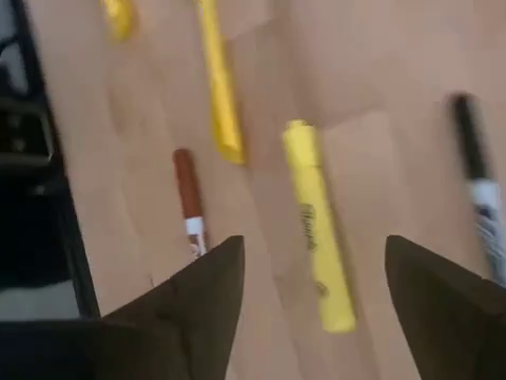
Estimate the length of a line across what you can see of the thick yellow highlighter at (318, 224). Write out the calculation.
True span ≈ 12.2 cm
Edges: (296, 119), (341, 333)
Apparent span = √((341 - 296)² + (333 - 119)²) = 219 px
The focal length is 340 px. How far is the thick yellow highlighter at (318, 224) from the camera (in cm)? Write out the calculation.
Distance from the camera = focal length × true span / apparent span = 340 × 12.2 / 219 = 18.9 cm
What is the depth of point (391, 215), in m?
0.193
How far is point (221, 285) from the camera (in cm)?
7.7
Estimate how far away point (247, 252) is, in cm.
22.0
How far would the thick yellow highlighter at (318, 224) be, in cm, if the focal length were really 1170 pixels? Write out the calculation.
Distance from the camera = focal length × true span / apparent span = 1170 × 12.2 / 219 = 65.2 cm
